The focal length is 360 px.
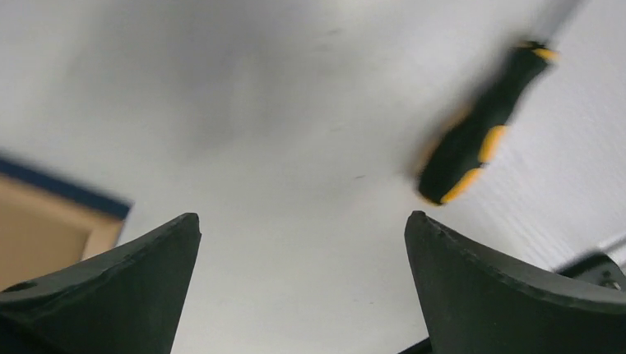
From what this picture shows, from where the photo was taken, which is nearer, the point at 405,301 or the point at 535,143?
the point at 535,143

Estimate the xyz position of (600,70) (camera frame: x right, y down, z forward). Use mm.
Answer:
(167, -62, 206)

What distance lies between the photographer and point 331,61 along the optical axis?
192mm

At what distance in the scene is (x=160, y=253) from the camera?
0.107 metres

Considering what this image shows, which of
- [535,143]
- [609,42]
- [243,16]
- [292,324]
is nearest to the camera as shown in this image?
[243,16]

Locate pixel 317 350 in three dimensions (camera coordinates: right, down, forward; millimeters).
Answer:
(3, 161, 326)

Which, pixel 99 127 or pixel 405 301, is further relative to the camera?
pixel 405 301

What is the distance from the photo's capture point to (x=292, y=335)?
31.3 centimetres

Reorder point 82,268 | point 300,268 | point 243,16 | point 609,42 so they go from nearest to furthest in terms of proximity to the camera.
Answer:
point 82,268, point 243,16, point 609,42, point 300,268

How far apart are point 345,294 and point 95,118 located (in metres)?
0.219

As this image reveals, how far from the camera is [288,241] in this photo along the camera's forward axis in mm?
255

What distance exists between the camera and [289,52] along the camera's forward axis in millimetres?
187

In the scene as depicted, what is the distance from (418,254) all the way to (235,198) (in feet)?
0.446

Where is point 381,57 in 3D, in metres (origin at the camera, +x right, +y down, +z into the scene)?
(0.037, -0.066, 0.193)

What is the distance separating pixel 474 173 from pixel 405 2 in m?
0.104

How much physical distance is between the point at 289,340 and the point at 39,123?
0.254 meters

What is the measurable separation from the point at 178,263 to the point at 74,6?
0.142 metres

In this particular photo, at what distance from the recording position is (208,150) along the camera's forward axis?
0.213 meters

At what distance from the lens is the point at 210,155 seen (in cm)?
21.5

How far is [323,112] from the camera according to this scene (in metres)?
0.207

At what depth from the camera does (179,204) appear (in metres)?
0.232

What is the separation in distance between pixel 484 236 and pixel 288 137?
0.168 metres

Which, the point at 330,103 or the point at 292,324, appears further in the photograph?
the point at 292,324
